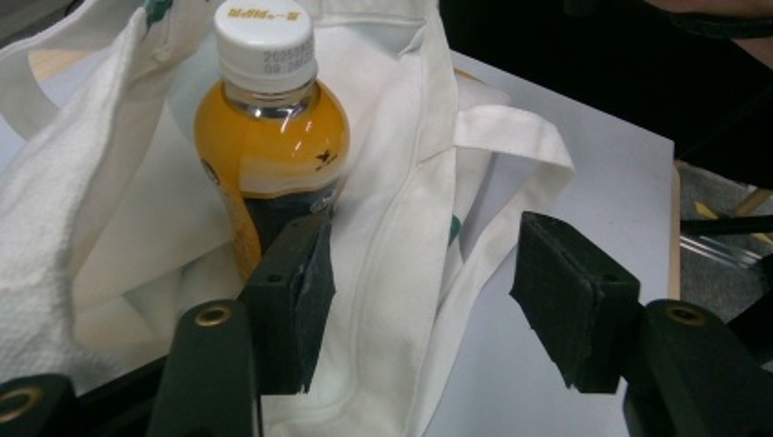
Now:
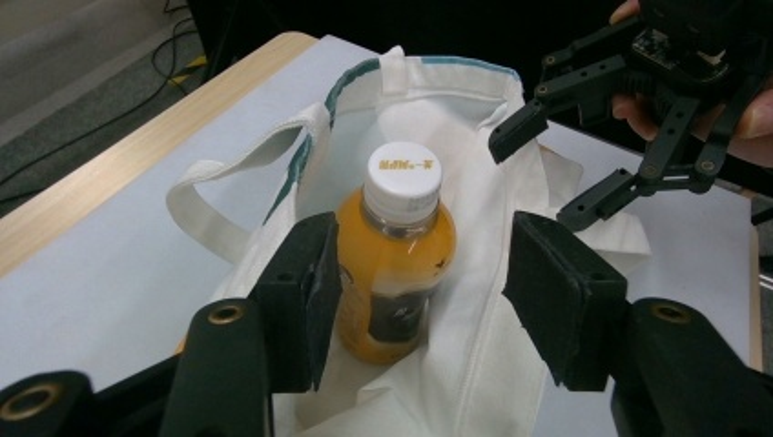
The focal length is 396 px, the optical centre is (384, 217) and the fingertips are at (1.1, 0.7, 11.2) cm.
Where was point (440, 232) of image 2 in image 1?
[321, 113]
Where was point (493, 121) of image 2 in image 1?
[413, 48]
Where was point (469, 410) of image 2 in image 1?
[363, 335]
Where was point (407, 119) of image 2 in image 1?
[322, 43]
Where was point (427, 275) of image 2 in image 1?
[308, 169]
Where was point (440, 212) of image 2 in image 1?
[320, 89]
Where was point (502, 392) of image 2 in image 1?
[396, 310]
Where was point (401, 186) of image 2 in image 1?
[254, 36]
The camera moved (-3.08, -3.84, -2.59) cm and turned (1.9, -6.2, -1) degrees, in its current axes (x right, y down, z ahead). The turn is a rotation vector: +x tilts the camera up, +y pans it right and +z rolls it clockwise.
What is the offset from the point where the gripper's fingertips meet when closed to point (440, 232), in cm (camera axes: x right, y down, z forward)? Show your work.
Same point in image 1: (321, 113)
Lens distortion: small
Without the rotation = (321, 113) rotated by (-1.9, 6.2, 1) degrees = (366, 127)
Parallax in y = 127 - 232 = -105 px
Pixels from centre = 127 - 217 = -90 px
Depth = (focal length * move down - pixels from centre * move ahead) / parallax = (396 * (-3.84) - (-90) * (-2.59)) / (-105) = (-1520.64 - 233.1) / (-105) = -1753.74 / (-105) = 16.7 cm
Right of the camera = (x - centre x) * depth / focal length = (440 - 384) * 16.7 / 396 = 2.4 cm
Down from the camera = (y - centre y) * depth / focal length = (232 - 217) * 16.7 / 396 = 0.6 cm
Offset = (right, down, depth) - fingertips = (2.4, 0.6, 16.7) - (1.1, 0.7, 11.2) = (1.3, -0.1, 5.5) cm
Between the fingers? no
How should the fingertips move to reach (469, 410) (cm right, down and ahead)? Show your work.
Same point in image 1: (363, 335)
Lens distortion: small
Without the rotation = (363, 335) rotated by (-1.9, 6.2, 1) degrees = (404, 349)
Parallax in x = 404 - 469 = -65 px
Pixels from centre = 404 - 384 = 20 px
Depth = (focal length * move right - pixels from centre * move ahead) / parallax = (396 * (-3.08) - 20 * (-2.59)) / (-65) = (-1219.68 - (-51.8)) / (-65) = -1167.88 / (-65) = 18.0 cm
Right of the camera = (x - centre x) * depth / focal length = (469 - 384) * 18.0 / 396 = 3.9 cm
Down from the camera = (y - centre y) * depth / focal length = (410 - 217) * 18.0 / 396 = 8.8 cm
Offset = (right, down, depth) - fingertips = (3.9, 8.8, 18.0) - (1.1, 0.7, 11.2) = (2.8, 8.1, 6.8) cm
Between the fingers? no
